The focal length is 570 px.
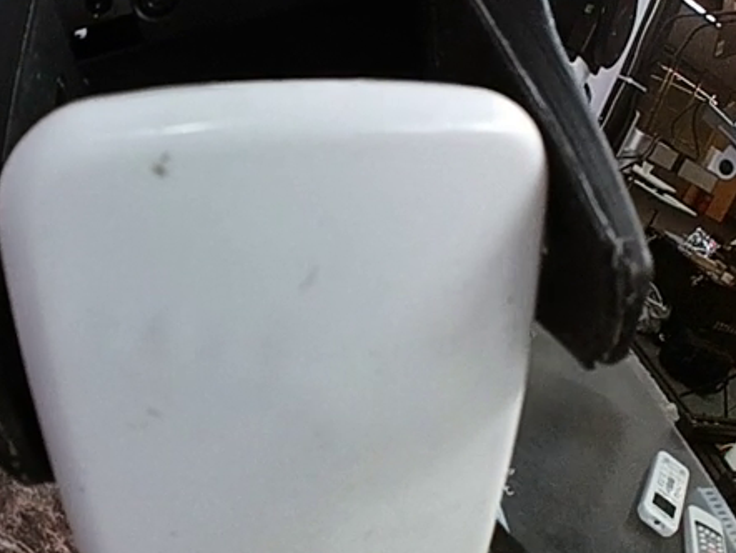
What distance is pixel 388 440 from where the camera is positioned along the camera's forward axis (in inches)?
2.27

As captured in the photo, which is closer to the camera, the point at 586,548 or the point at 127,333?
the point at 127,333

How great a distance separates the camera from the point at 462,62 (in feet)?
0.245

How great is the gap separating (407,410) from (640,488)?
2.035 ft

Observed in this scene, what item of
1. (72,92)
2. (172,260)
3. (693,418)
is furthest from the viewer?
(693,418)

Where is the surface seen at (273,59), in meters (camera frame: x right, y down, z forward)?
(-0.017, -0.041, 0.103)

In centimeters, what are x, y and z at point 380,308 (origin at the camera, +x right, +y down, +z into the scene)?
(0.1, 0.3, 5.2)

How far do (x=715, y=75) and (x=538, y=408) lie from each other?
0.506m

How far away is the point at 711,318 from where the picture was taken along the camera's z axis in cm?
304.6

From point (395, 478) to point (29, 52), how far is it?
7.7 cm

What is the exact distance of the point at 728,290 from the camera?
117.29 inches

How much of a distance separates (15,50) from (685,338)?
11.814 feet

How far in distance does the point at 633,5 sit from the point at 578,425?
1.476 ft

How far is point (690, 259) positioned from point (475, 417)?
351.1cm

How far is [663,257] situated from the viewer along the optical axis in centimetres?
315.6

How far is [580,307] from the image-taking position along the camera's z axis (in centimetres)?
6.1

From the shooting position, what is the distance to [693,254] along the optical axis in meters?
3.108

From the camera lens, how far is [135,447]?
4.9 centimetres

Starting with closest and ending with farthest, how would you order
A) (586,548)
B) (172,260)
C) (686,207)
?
(172,260), (586,548), (686,207)

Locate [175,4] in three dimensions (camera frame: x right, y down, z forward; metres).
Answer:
(-0.035, -0.050, 0.093)

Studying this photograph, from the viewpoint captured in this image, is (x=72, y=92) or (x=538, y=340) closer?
(x=72, y=92)

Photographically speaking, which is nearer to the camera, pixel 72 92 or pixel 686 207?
pixel 72 92

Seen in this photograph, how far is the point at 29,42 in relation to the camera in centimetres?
7.0
